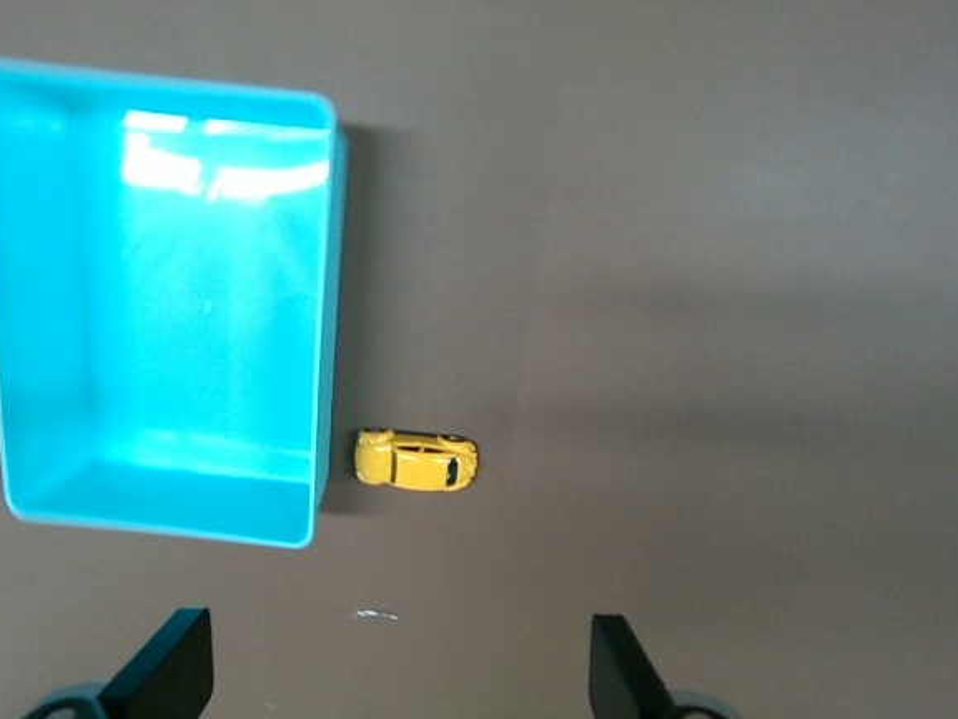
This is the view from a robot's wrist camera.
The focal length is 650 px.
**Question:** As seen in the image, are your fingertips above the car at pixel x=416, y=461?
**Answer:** no

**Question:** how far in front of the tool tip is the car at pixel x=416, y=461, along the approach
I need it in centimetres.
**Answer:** 37.8 centimetres

